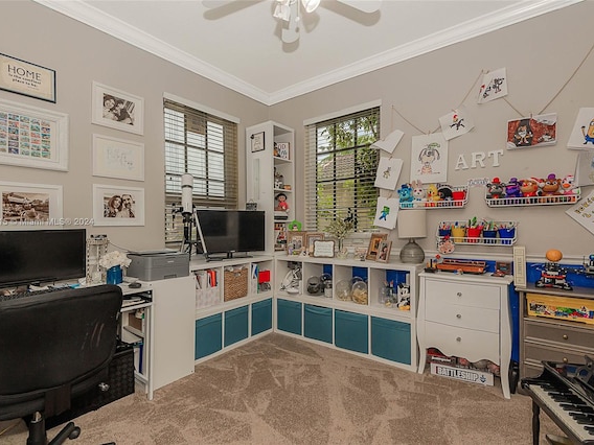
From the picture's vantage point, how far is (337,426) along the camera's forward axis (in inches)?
73.8

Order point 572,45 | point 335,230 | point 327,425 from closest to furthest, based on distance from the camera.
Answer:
point 327,425
point 572,45
point 335,230

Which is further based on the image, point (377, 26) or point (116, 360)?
point (377, 26)

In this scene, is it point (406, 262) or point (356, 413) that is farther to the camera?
point (406, 262)

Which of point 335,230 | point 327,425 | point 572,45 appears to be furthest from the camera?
point 335,230

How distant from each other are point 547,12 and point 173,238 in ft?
11.4

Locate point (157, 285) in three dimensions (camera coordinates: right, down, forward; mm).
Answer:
(-979, 443, 2275)

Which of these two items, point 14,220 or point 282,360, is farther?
point 282,360

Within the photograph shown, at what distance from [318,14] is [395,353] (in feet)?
8.94

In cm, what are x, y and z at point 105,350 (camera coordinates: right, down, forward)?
(-91, 61, 154)

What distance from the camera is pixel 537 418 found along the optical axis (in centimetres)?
159

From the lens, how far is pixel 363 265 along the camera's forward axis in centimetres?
283

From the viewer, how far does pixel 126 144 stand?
8.62 ft

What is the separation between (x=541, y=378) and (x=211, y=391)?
6.43 ft

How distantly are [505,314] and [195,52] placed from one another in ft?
10.8

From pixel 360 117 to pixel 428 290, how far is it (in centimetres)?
185

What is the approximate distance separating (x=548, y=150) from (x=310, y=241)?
2.08 meters

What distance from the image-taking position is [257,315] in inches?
128

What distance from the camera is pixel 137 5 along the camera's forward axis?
7.75 ft

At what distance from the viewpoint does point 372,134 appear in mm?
3261

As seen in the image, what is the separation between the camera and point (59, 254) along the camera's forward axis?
2.07 meters

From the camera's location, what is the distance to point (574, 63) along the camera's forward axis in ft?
7.50

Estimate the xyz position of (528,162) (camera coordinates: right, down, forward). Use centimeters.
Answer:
(173, -45, 244)
